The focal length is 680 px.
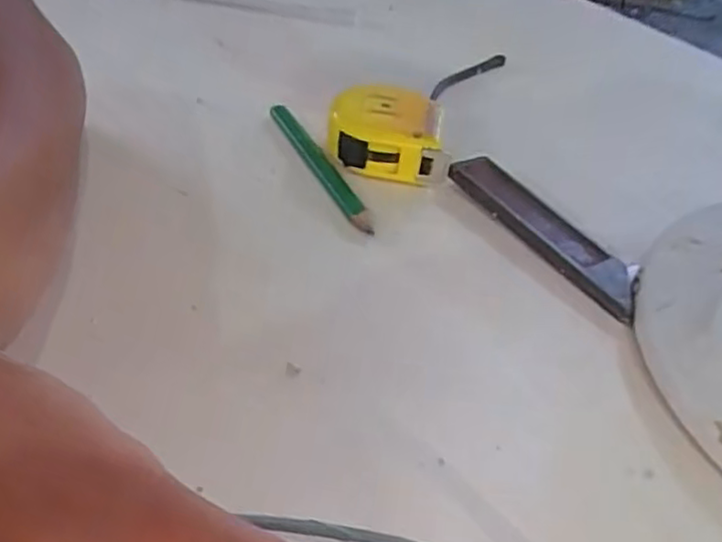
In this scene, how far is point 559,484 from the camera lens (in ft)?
0.788

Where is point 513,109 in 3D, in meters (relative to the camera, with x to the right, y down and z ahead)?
(0.110, -0.116, 0.501)

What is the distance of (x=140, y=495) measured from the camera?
130mm

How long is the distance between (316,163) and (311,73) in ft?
0.465

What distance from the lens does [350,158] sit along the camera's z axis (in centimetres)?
38.0

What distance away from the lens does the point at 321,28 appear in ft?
1.830

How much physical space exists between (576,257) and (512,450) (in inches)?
4.67

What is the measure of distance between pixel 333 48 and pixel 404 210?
26.2 centimetres

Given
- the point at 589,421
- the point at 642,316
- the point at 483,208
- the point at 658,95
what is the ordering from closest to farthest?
the point at 589,421
the point at 642,316
the point at 483,208
the point at 658,95

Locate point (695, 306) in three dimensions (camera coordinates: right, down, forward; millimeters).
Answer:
(140, 15, 288)

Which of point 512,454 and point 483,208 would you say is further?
point 483,208

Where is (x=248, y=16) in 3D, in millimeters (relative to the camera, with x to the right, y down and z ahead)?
(-93, -207, 567)

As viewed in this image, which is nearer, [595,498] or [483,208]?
[595,498]

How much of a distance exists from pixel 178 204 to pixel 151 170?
3.3 centimetres

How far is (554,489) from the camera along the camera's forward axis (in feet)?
0.783

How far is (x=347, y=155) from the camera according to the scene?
378 millimetres

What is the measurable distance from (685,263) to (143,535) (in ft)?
0.895

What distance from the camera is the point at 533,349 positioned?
28.9 centimetres

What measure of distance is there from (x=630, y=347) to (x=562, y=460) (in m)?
0.071

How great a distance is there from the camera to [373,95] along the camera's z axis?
38.6 centimetres

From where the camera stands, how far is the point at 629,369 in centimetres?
28.2

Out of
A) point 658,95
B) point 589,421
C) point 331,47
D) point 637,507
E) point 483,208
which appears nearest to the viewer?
point 637,507
